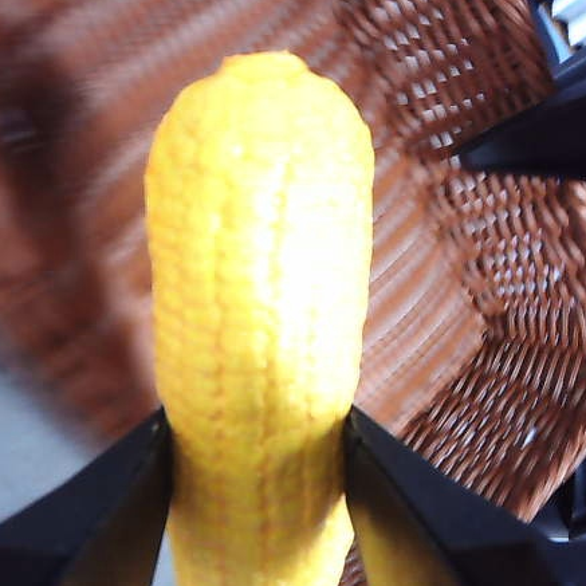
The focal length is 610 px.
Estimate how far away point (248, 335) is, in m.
0.144
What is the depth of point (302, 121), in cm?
13.6
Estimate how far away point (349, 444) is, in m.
0.160
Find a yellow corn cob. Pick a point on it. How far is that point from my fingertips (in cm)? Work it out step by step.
Where the fingertips would meet: at (256, 426), depth ~ 13.3 cm
Yellow corn cob: at (260, 169), depth ~ 13.3 cm
Ahead = object depth - fingertip depth = 13.3 - 13.3 = 0.0 cm
Right of the fingertips ~ 0.1 cm
Down from the fingertips ~ -5.6 cm
Total distance = sqrt(ahead**2 + right**2 + down**2) = sqrt(0.0**2 + 0.1**2 + (-5.6)**2) = 5.6 cm
